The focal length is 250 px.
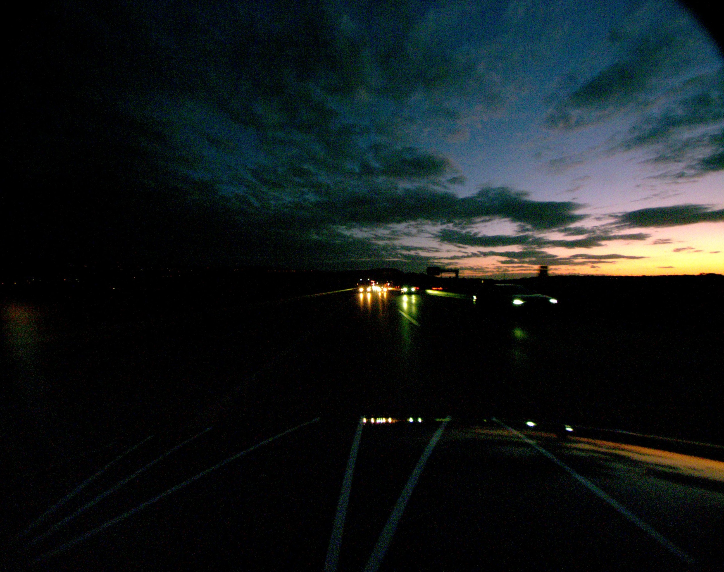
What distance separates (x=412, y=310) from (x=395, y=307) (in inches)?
105

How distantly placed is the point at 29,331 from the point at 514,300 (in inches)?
1155

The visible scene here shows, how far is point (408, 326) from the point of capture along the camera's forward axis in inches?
393

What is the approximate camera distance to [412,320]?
11.8 m

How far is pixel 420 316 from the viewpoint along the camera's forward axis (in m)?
13.0

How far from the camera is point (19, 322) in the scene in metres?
19.3

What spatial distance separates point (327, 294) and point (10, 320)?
1172 inches

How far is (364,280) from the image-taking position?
65.5 metres

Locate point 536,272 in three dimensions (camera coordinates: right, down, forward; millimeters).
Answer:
(30255, -2827, 44295)

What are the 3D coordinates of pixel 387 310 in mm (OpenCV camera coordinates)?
(1573, 1415, 16538)

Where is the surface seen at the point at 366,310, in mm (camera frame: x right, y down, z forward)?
(183, 1464, 16864)

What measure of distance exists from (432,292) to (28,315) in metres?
41.9

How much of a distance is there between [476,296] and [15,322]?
110 feet

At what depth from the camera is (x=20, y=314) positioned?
21.0 metres

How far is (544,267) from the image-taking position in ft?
144

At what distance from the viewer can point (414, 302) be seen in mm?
23164

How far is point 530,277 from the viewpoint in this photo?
44799 mm
